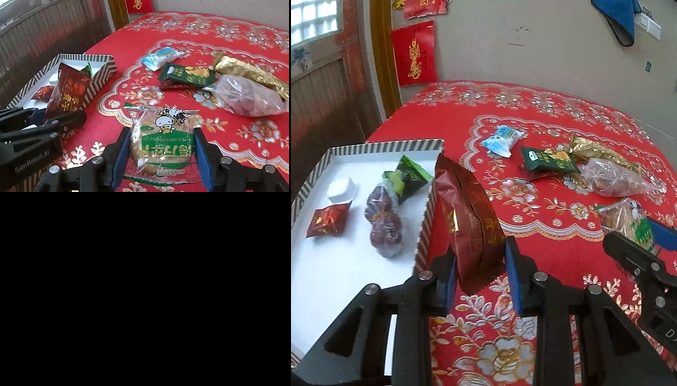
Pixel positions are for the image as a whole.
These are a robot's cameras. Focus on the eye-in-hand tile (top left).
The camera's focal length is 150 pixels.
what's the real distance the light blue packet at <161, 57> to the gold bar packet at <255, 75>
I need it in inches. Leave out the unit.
7.1

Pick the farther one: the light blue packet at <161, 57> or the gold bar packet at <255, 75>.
light blue packet

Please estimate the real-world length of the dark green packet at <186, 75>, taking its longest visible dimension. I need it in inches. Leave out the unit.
3.7

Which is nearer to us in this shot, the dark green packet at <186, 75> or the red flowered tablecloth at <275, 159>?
red flowered tablecloth

